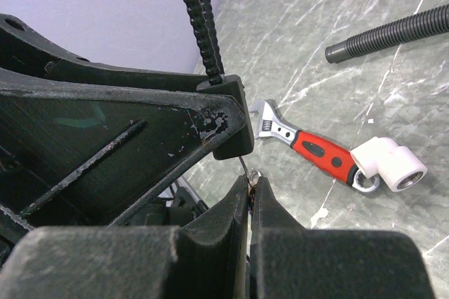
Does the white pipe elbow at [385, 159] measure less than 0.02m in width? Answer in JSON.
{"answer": false}
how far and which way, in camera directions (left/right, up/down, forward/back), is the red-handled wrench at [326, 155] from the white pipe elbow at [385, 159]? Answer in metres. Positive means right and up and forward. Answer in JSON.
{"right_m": -0.040, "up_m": 0.002, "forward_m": 0.074}
